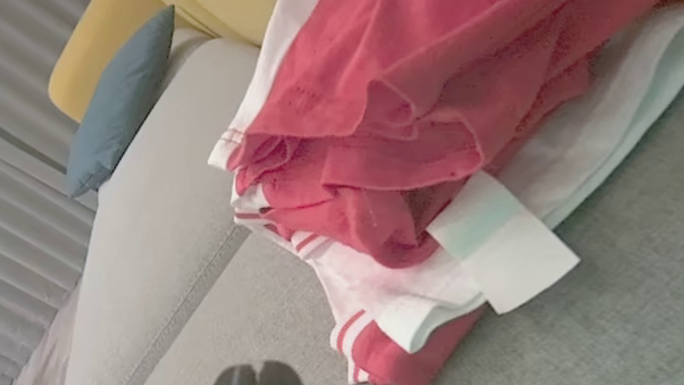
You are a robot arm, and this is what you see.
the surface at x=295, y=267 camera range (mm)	335
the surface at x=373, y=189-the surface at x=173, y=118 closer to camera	surface at x=373, y=189
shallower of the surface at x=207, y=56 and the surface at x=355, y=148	surface at x=355, y=148
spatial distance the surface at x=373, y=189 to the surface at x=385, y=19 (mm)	49
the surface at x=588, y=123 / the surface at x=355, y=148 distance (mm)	70
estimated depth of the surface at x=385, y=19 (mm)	208
